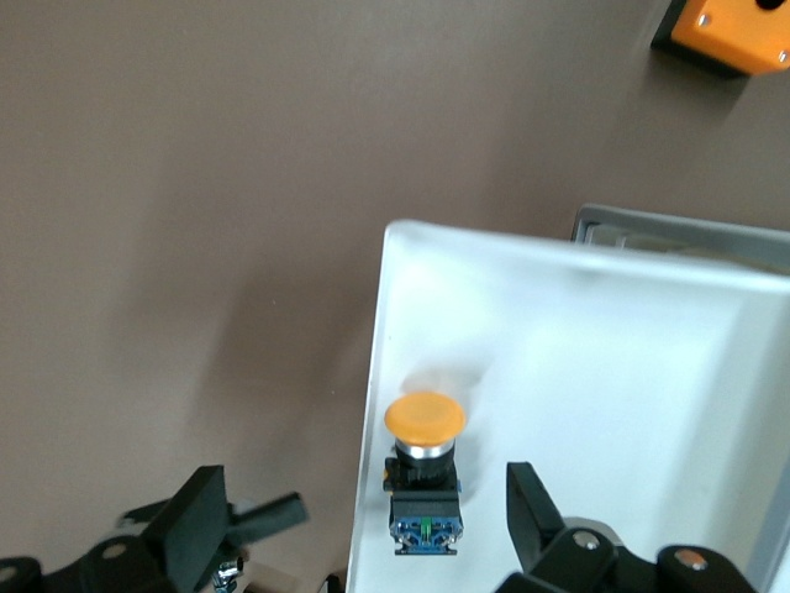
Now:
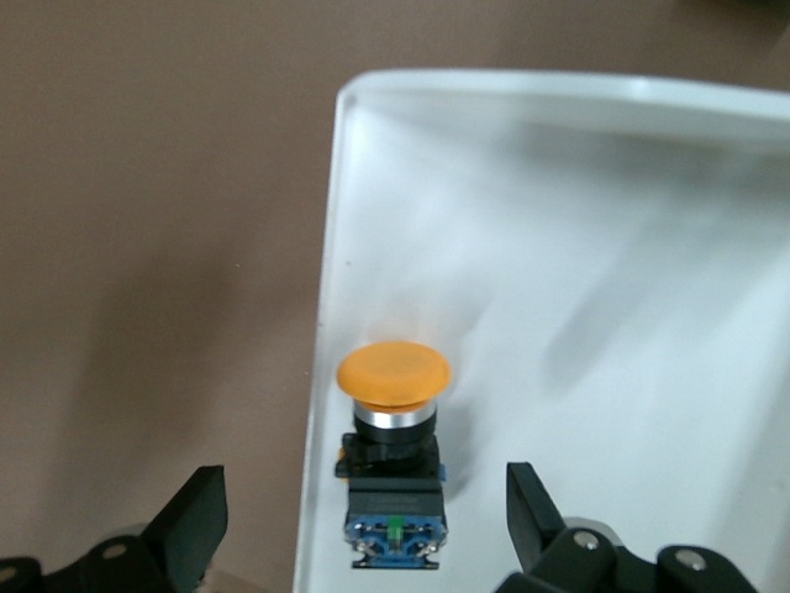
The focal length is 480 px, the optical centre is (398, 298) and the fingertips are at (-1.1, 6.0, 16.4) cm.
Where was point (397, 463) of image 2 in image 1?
[428, 481]
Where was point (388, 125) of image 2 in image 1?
[420, 245]
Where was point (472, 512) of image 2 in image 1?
[480, 512]
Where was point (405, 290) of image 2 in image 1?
[431, 356]
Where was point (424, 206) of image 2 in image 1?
[445, 296]
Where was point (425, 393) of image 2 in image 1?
[448, 434]
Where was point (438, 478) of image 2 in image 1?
[456, 490]
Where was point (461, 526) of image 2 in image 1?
[472, 523]
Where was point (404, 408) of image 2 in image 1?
[433, 444]
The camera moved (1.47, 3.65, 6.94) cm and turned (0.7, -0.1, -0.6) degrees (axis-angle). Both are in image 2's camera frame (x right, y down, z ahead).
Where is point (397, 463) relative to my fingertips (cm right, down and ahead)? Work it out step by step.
Same point in image 1: (428, 481)
Lens distortion: small
Corrected for the turn = (428, 481) rotated by (-0.7, 0.1, 0.6) degrees = (427, 488)
Shift in x = 427 - 397 = 30 px
Pixels from centre = 427 - 398 = 29 px
Depth = (focal length * move right - pixels from centre * move ahead) / shift = (480 * 1.47 - 29 * 6.94) / 30 = (705.6 - 201.26) / 30 = 504.34 / 30 = 16.8 cm
Right of the camera = (x - centre x) * depth / focal length = (397 - 398) * 16.8 / 480 = 0.0 cm
Down from the camera = (y - centre y) * depth / focal length = (463 - 298) * 16.8 / 480 = 5.8 cm
From the fingertips = (right, down, depth) - fingertips = (0.0, 5.8, 16.8) - (-1.1, 6.0, 16.4) = (1.1, -0.2, 0.4) cm
Between the fingers? yes
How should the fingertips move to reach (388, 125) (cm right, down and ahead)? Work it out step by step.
Same point in image 1: (420, 245)
Lens distortion: small
Corrected for the turn = (420, 245) rotated by (-0.7, 0.1, 0.6) degrees = (421, 251)
Shift in y = 251 - 125 = 126 px
Pixels from centre = 251 - 298 = -47 px
Depth = (focal length * move down - pixels from centre * move ahead) / shift = (480 * 3.65 - (-47) * 6.94) / 126 = (1752 - (-326.18)) / 126 = 2078.18 / 126 = 16.5 cm
Right of the camera = (x - centre x) * depth / focal length = (388 - 398) * 16.5 / 480 = -0.3 cm
Down from the camera = (y - centre y) * depth / focal length = (125 - 298) * 16.5 / 480 = -5.9 cm
From the fingertips = (right, down, depth) - fingertips = (-0.3, -5.9, 16.5) - (-1.1, 6.0, 16.4) = (0.8, -11.9, 0.1) cm
Between the fingers? no
